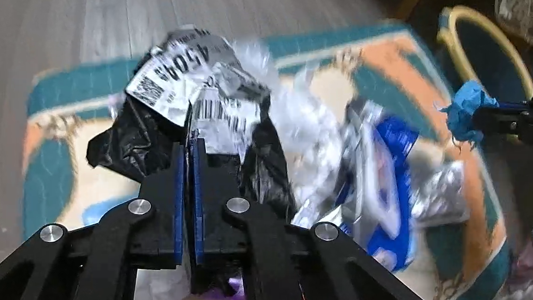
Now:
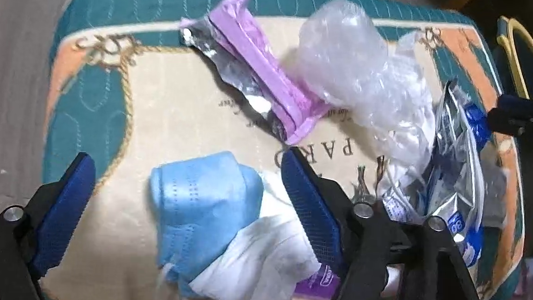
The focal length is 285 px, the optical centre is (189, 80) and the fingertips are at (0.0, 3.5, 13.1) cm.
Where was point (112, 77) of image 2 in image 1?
[63, 146]
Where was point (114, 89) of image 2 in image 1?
[64, 155]
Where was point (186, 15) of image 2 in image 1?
[112, 92]
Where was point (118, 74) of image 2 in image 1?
[66, 144]
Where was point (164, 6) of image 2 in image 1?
[94, 88]
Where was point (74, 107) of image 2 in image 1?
[39, 172]
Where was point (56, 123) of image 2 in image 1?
[27, 186]
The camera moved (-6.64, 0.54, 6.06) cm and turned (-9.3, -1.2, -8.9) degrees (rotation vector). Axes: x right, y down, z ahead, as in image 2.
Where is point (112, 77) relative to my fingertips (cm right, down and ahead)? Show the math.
In image 1: (63, 146)
Lens distortion: too large to triangulate
Estimated depth ≈ 19.1 cm
Right of the camera = (x - centre x) * depth / focal length = (112 - 189) * 19.1 / 285 = -5.2 cm
Down from the camera = (y - centre y) * depth / focal length = (77 - 80) * 19.1 / 285 = -0.2 cm
From the fingertips = (right, down, depth) - fingertips = (-5.2, -0.2, 19.1) - (0.0, 3.5, 13.1) = (-5.2, -3.7, 6.0) cm
Between the fingers? no
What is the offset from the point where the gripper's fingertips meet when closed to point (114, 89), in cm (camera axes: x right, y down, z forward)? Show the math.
In image 1: (64, 155)
Lens distortion: too large to triangulate
Estimated depth ≈ 18.7 cm
Right of the camera ≈ -5.1 cm
Down from the camera ≈ 0.6 cm
From the fingertips = (right, down, depth) - fingertips = (-5.1, 0.6, 18.7) - (0.0, 3.5, 13.1) = (-5.1, -2.9, 5.6) cm
Between the fingers? no
